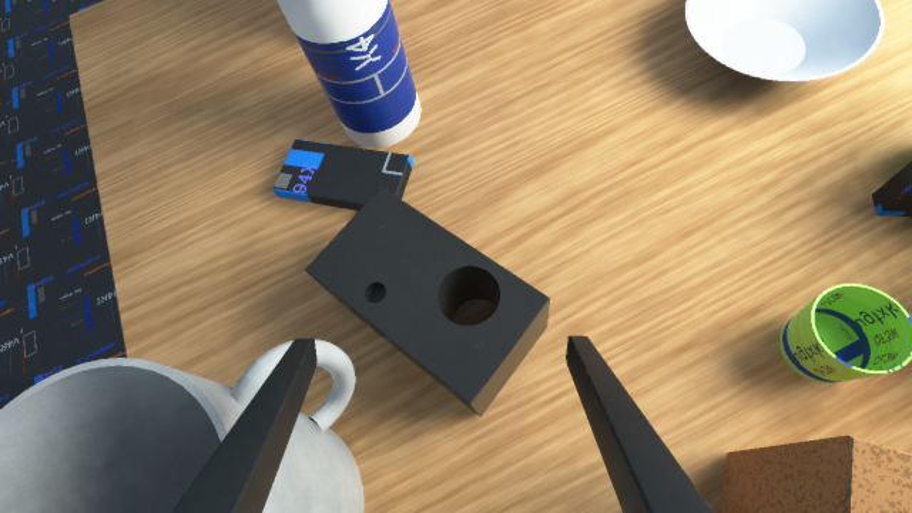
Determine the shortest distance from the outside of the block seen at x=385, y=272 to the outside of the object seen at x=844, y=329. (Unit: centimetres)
10.8
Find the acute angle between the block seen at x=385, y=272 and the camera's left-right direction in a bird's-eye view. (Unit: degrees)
39
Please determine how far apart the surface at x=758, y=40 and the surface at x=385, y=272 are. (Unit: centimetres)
27.6
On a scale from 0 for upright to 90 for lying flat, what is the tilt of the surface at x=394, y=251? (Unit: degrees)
90
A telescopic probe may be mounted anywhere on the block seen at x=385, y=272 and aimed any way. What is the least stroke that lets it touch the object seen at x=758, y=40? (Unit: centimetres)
17.5
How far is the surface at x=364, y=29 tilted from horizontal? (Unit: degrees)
89
